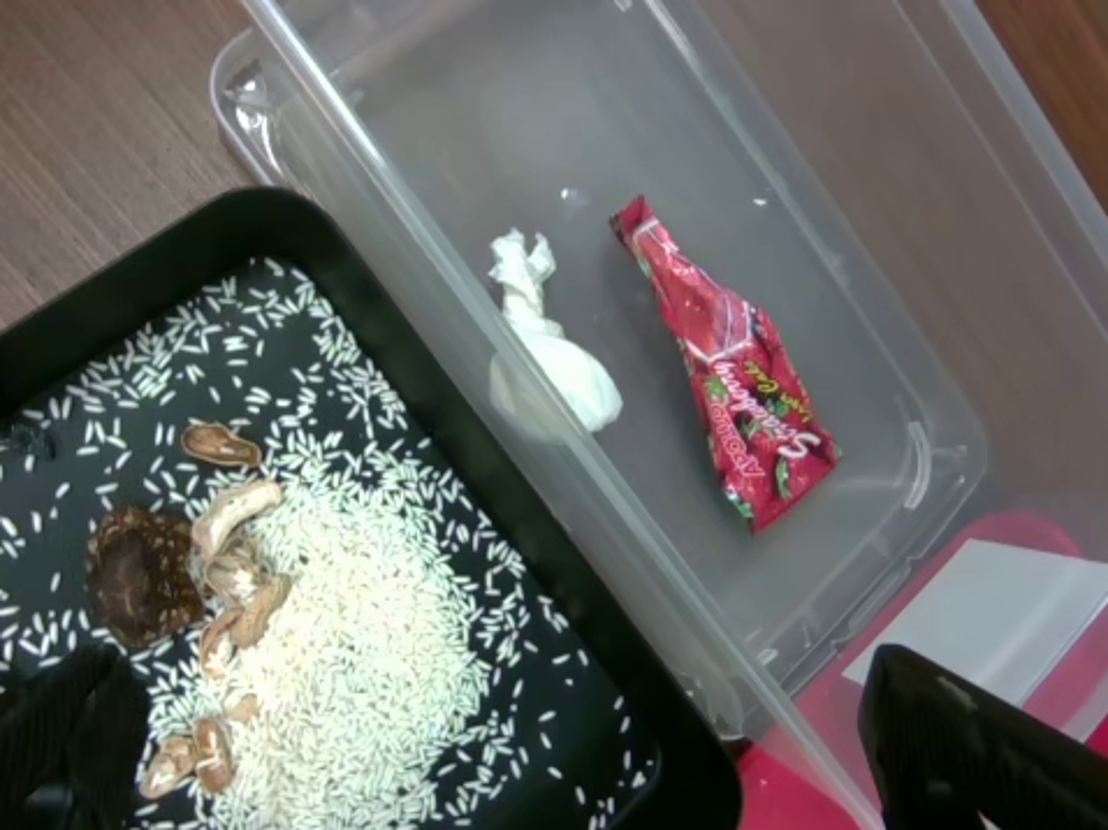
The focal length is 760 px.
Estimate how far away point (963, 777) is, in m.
0.075
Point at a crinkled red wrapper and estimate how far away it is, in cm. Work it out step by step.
Location: (773, 450)
Edge pixels: (639, 197), (796, 500)
Size in pixels = √((796 − 639)² + (500 − 197)²) = 341 px
Actual size ≈ 13.1 cm
Distance = focal length × actual size / size in pixels = 760 × 13.1 / 341 = 29.2 cm
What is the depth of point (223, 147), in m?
0.262
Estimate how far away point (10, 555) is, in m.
0.235
